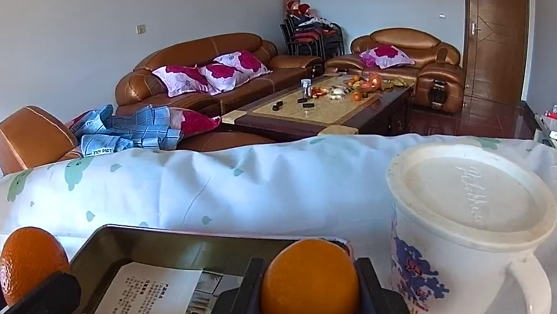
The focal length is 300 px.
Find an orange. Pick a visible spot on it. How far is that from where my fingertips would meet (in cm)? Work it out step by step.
Where the fingertips would meet: at (310, 271), depth ≈ 12.9 cm
Orange: at (310, 294), depth ≈ 9.4 cm
Forward = object depth - fingertip depth = 9.4 - 12.9 = -3.5 cm
Right of the fingertips ≈ 0.0 cm
Down from the fingertips ≈ -0.2 cm
Total distance = sqrt(forward^2 + right^2 + down^2) = sqrt((-3.5)^2 + 0.0^2 + (-0.2)^2) = 3.5 cm
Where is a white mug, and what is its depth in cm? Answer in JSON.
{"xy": [472, 217], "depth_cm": 12.6}
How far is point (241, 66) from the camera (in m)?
2.711
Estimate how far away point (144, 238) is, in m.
0.200
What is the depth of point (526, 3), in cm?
249.5
